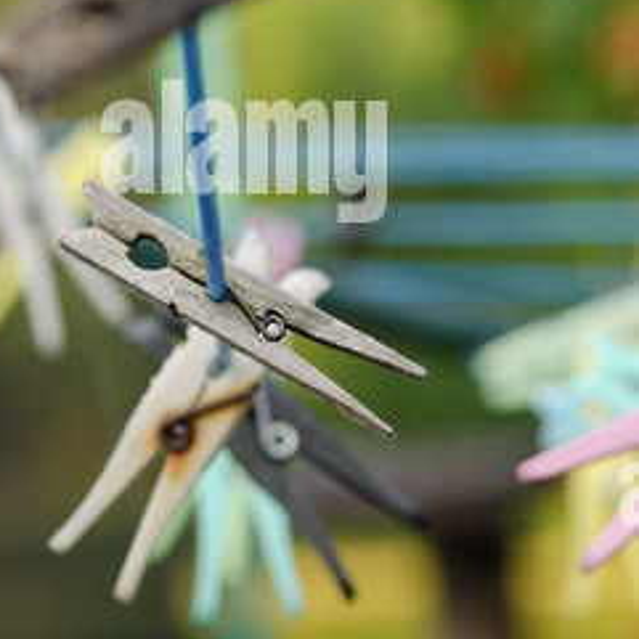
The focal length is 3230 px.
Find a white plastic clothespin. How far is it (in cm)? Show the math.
Pixel: (181, 425)
Edge pixels: (115, 595), (300, 269)
Apparent size = √((300 − 115)² + (595 − 269)²) = 375 px
Physical size ≈ 7.0 cm
Depth = focal length × physical size / apparent size = 3230 × 7.0 / 375 = 60.3 cm
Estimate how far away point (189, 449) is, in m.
0.60
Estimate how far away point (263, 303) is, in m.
0.56
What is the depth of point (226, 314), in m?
0.56
